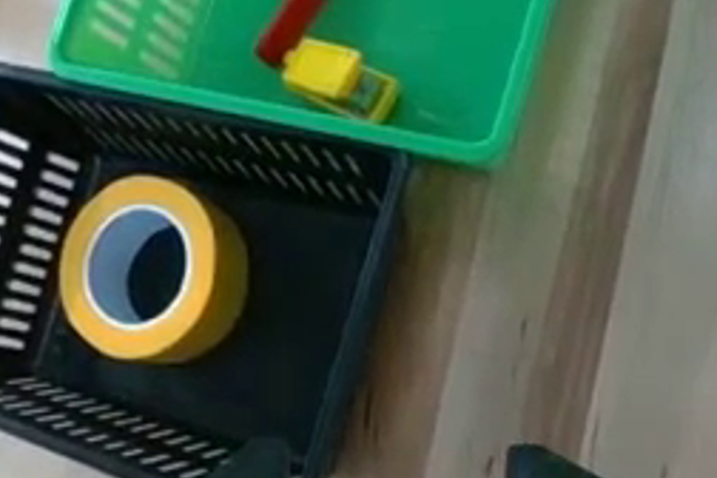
Q1. What's the range from the camera to the yellow tape at (143, 206)? Tell me briefly.
A1. 31 centimetres.

Q2. Depth reading at the black basket at (149, 419)? Tell me briefly.
A2. Somewhere near 32 centimetres.

Q3. I need the width of the yellow tape at (143, 206). Tell me briefly.
A3. About 7 centimetres.

Q4. how far the black basket at (149, 419) from the yellow tape at (143, 206)
Tell me briefly.
A4. Best guess: 7 centimetres.

